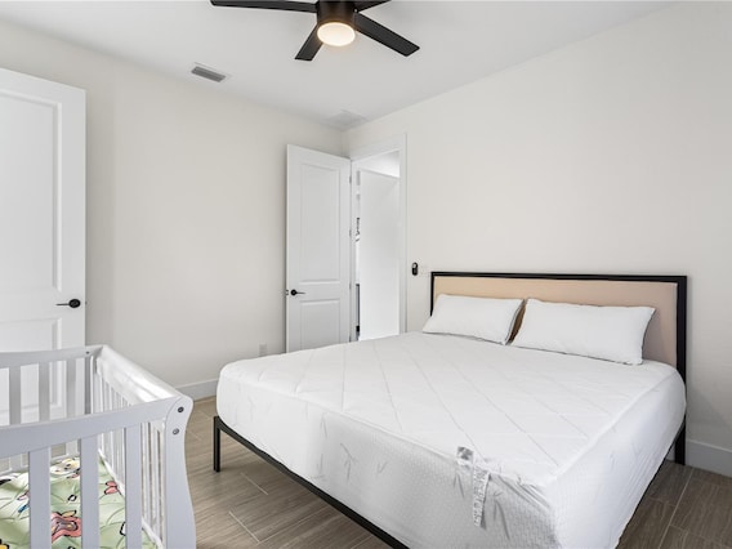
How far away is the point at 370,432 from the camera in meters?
1.38

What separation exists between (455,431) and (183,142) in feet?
10.2

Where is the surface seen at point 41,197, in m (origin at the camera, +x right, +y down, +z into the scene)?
(-1.94, -0.46, 2.54)

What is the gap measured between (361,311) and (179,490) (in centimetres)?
453

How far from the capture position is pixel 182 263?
11.0ft

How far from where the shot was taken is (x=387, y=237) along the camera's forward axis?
5.25 m

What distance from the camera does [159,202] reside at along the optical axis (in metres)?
3.22

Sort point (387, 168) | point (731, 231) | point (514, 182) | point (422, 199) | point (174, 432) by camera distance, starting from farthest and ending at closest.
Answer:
point (387, 168) > point (422, 199) > point (514, 182) > point (731, 231) > point (174, 432)

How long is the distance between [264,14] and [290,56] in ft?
1.63

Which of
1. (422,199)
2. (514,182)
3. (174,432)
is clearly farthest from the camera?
(422,199)

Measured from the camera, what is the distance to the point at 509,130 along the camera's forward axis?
3.08 m

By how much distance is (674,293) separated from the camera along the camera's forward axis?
2248 mm

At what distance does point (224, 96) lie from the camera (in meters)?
3.55

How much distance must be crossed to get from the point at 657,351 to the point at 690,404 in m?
0.32

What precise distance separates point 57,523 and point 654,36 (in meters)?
3.47

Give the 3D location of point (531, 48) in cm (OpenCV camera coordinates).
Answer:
(113, -154, 275)

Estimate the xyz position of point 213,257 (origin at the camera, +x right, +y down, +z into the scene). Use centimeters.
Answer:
(-128, -15, 352)

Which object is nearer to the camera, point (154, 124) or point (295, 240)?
point (154, 124)

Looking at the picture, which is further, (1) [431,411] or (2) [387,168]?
(2) [387,168]

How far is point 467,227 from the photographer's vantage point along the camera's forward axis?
3.37 metres

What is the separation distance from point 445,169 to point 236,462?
8.82 ft

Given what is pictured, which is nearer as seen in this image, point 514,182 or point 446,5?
point 446,5

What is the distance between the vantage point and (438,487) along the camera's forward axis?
117 centimetres
